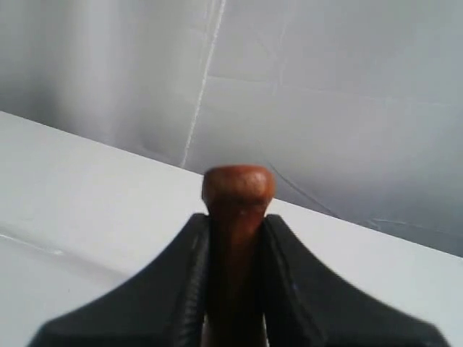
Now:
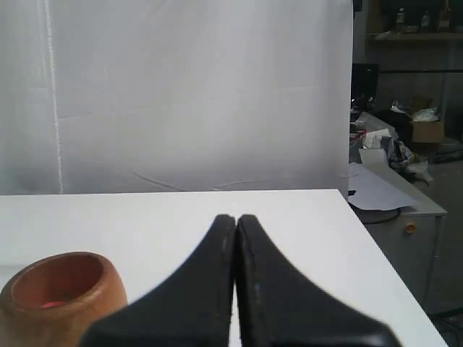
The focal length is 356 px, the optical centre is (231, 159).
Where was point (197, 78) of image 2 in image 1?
[410, 65]
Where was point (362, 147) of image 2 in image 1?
out of view
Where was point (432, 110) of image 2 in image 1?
out of view
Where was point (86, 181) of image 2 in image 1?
[214, 159]
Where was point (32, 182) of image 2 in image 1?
[155, 142]
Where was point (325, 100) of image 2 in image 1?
out of view
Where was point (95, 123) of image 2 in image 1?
[249, 93]
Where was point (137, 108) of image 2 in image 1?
[309, 86]
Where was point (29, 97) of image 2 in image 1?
[183, 40]
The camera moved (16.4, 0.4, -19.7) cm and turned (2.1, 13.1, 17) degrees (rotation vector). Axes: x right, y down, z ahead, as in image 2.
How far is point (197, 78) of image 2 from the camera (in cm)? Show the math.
In image 1: (410, 65)
Lens distortion: small
With the camera's turn undone = (410, 65) rotated by (-2.1, -13.1, -17) degrees = (287, 52)
Parallax in x = 287 - 197 = 90 px
Pixels from centre = 287 - 231 = 56 px
Depth = (focal length * move right - pixels from centre * move ahead) / parallax = (356 * 16.4 - 56 * (-19.7)) / 90 = (5838.4 - (-1103.2)) / 90 = 6941.6 / 90 = 77.1 cm
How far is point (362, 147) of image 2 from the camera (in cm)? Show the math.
In image 1: out of view, so can't triangulate
Depth by eye ~ 286.0 cm
